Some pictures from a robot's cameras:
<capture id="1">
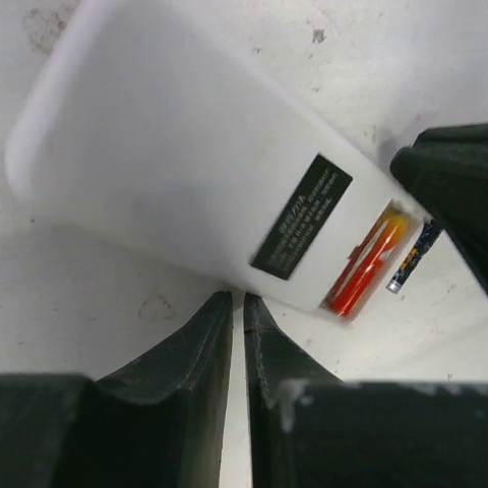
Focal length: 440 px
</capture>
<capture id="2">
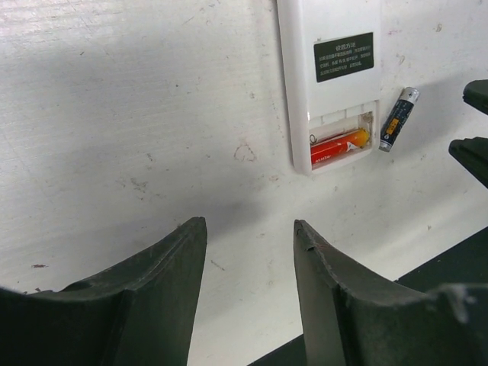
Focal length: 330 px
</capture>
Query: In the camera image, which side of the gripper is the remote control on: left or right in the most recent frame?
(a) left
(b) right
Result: b
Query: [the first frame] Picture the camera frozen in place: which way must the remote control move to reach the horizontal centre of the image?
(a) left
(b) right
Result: b
